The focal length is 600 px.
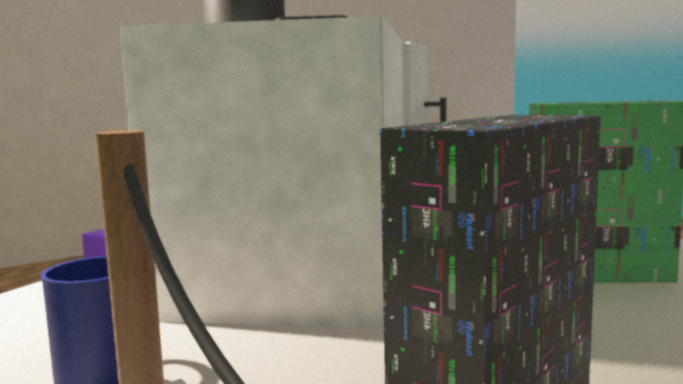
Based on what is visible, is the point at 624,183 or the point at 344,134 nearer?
the point at 344,134

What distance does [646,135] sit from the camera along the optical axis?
2.181 ft

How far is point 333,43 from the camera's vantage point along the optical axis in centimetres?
55.1

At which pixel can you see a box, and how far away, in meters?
(489,267), 0.292 meters

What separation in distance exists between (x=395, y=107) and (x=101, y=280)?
39.0 cm

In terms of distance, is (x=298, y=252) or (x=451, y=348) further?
(x=298, y=252)

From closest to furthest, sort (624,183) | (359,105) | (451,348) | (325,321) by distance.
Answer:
1. (451,348)
2. (359,105)
3. (325,321)
4. (624,183)

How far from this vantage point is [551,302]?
0.36 meters

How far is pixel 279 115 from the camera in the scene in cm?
57.1

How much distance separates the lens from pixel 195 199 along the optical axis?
598mm

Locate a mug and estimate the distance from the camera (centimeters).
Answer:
[80,333], 44.3 centimeters

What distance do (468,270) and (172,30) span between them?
40.3 centimetres

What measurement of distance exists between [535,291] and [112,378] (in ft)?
1.03

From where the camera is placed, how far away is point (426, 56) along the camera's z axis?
95.2cm

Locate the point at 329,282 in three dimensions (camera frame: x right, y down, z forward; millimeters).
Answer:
(-12, 88, 591)

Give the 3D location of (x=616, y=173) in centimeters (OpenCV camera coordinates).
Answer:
(31.3, -2.1, 67.5)

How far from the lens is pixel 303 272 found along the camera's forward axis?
0.59 meters

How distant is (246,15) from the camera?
63.1cm

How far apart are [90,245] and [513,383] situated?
2.10m
